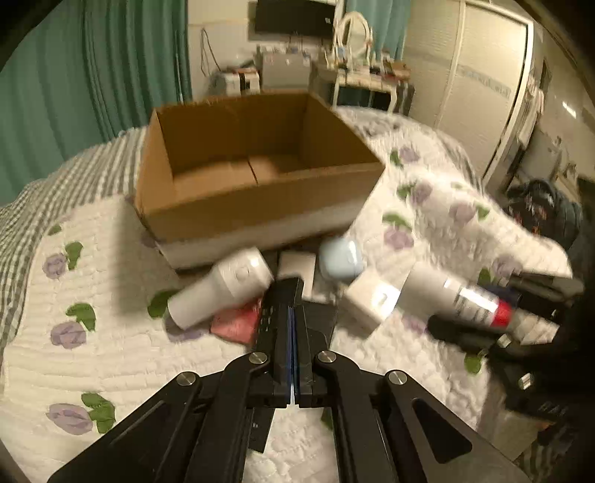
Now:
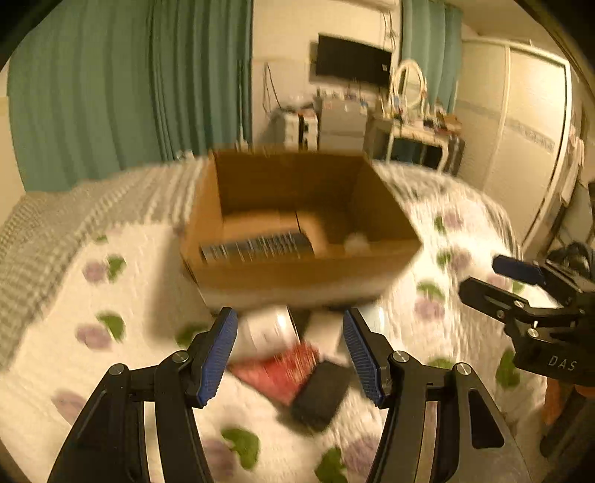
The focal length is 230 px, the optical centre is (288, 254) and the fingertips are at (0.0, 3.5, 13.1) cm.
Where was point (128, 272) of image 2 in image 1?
[86, 255]
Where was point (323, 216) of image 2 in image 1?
[276, 161]
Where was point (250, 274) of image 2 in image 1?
[209, 217]
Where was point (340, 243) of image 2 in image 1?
[299, 173]
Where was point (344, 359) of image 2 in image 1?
[322, 297]
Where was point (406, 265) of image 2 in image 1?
[370, 194]
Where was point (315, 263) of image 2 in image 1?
[277, 190]
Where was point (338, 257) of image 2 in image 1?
[300, 179]
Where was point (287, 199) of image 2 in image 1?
[237, 150]
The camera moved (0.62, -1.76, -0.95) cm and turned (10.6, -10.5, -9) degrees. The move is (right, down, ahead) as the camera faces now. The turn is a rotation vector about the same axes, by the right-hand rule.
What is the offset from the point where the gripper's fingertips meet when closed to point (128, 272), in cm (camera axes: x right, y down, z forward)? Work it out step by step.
Match in image 1: (86, 255)
Lens distortion: too large to triangulate
Estimated depth: about 25.0 cm
Right of the camera: about -21.3 cm
Down from the camera: about 2.5 cm
From the fingertips = (right, down, depth) - fingertips = (-21.3, 2.5, 25.0) - (0.0, 3.5, 13.1) = (-21.3, -1.0, 11.9) cm
Between the fingers? no
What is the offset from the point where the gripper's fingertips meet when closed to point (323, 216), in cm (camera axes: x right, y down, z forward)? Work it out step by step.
Match in image 1: (276, 161)
Lens distortion: small
Without the rotation = (276, 161) rotated by (-10.6, 10.5, 9) degrees = (329, 209)
Shift in y = 209 - 216 = -7 px, too small to triangulate
Estimated depth: about 35.8 cm
Right of the camera: about 5.6 cm
Down from the camera: about -6.0 cm
From the fingertips = (right, down, depth) - fingertips = (5.6, -6.0, 35.8) - (0.0, 3.5, 13.1) = (5.6, -9.5, 22.7) cm
Between the fingers? no
